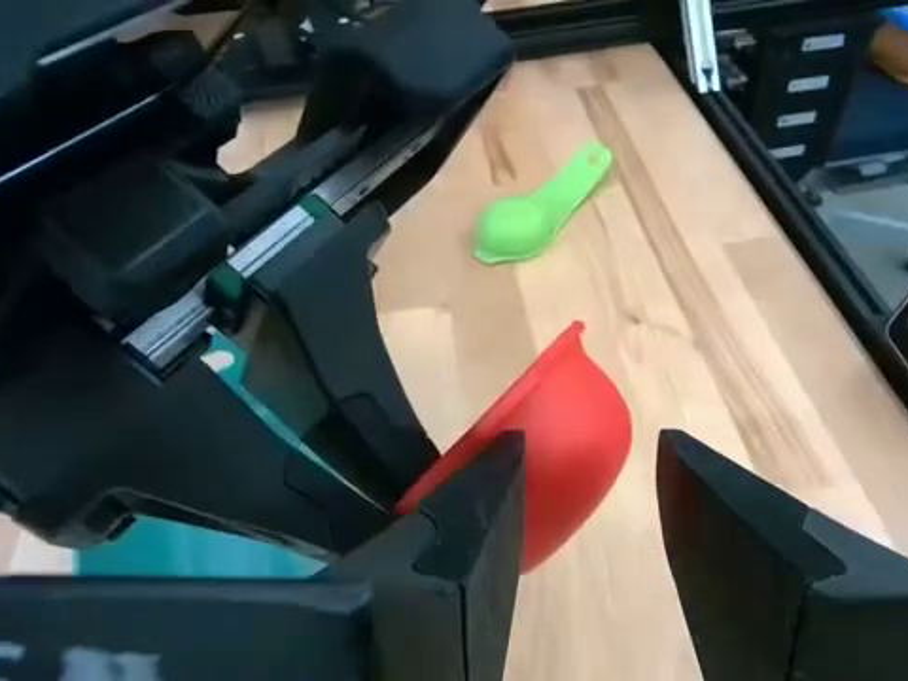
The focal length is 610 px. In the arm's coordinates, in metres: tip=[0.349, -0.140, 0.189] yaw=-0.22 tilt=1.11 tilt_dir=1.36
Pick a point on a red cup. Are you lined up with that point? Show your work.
Red cup: at (560, 403)
Going straight down, the gripper lands at: (585, 488)
Gap right in the picture ≈ -0.004 m
Gap up in the picture ≈ 0.012 m
Picture right, in the arm's axes = (cos(yaw), sin(yaw)) = (cos(-0.22), sin(-0.22)) = (0.976, -0.218)
Picture up, in the arm's axes = (-sin(yaw), cos(yaw)) = (0.218, 0.976)
Move = gap right · picture right + gap up · picture up = -0.004 · (0.976, -0.218) + 0.012 · (0.218, 0.976) = (-0.001, 0.013) m
New position = tip + move = (0.349, -0.140) + (-0.001, 0.013) = (0.348, -0.127) m
Distance to move = √((-0.001)² + 0.013²) = 0.013 m
Lined up (within 0.02 m)? 0.013 < 0.02, so yes
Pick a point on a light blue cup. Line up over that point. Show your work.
Light blue cup: at (161, 549)
Going straight down, the gripper lands at: (585, 488)
Gap right in the picture ≈ -0.187 m
Gap up in the picture ≈ 0.066 m (measured parallel to the ground, though from here the point appears below the landing spot)
Picture right, in the arm's axes = (cos(yaw), sin(yaw)) = (cos(-0.22), sin(-0.22)) = (0.976, -0.218)
Picture up, in the arm's axes = (-sin(yaw), cos(yaw)) = (0.218, 0.976)
Move = gap right · picture right + gap up · picture up = -0.187 · (0.976, -0.218) + 0.066 · (0.218, 0.976) = (-0.168, 0.105) m
New position = tip + move = (0.349, -0.140) + (-0.168, 0.105) = (0.181, -0.035) m
Distance to move = √((-0.168)² + 0.105²) = 0.198 m
Lined up before the move (within 0.02 m)? 0.198 ≥ 0.02, so no
